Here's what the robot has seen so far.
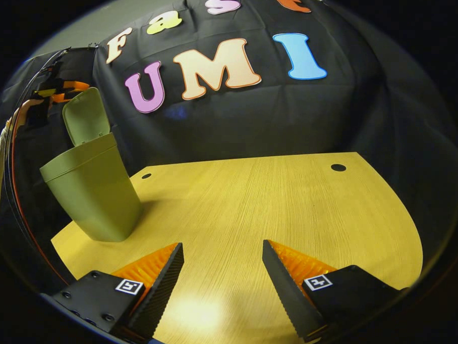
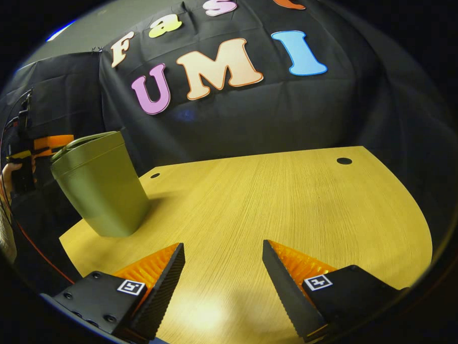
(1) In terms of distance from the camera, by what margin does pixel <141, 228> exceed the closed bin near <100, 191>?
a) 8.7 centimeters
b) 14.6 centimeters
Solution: a)
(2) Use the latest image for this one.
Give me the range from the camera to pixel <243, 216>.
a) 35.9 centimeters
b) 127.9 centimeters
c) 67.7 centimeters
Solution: a)
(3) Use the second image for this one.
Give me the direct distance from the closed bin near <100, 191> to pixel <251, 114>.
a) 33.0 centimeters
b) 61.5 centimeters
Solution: b)
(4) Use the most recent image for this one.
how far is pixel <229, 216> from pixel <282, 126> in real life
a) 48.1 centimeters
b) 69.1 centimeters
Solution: a)
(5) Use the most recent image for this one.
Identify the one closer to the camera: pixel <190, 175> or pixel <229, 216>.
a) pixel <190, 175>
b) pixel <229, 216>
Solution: b)
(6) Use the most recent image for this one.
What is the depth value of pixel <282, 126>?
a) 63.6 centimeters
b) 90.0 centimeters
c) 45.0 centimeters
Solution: a)
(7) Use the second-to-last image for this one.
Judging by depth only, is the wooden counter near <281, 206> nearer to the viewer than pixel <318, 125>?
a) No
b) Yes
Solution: b)
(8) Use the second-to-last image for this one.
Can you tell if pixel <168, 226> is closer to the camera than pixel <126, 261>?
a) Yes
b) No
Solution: b)
